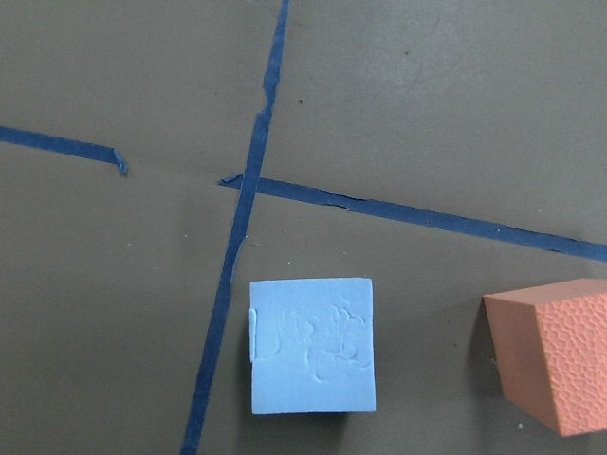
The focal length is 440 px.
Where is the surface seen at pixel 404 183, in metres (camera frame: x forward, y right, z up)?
(0.270, 0.061, 0.026)

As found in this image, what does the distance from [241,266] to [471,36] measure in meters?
0.20

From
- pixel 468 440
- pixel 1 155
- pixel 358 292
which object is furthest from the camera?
pixel 1 155

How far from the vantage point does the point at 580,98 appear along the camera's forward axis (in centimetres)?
26.9

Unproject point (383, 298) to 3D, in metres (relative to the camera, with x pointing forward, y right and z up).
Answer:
(0.264, 0.048, -0.043)

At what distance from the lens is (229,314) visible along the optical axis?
0.877 feet

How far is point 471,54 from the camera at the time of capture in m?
0.27

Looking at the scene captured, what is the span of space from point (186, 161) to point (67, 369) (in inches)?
5.79

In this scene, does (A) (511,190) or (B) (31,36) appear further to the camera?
(B) (31,36)

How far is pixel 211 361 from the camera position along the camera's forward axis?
26.5 cm

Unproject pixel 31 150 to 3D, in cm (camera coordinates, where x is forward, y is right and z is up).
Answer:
(28.1, -17.5, 4.9)

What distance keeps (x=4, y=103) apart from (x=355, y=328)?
0.872 feet

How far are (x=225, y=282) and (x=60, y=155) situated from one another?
134 millimetres

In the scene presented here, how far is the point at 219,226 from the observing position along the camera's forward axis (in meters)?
0.27

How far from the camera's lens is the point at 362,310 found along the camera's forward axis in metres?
0.21

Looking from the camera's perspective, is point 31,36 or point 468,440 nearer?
point 468,440

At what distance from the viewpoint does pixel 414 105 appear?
0.896ft

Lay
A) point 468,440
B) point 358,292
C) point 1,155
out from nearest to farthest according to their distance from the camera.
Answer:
point 358,292 → point 468,440 → point 1,155

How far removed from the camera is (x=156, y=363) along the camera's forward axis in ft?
0.88

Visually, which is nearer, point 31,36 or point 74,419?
point 74,419

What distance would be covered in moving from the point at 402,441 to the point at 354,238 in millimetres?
123

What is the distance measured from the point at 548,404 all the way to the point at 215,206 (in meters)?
0.21

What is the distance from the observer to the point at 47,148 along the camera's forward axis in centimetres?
28.0
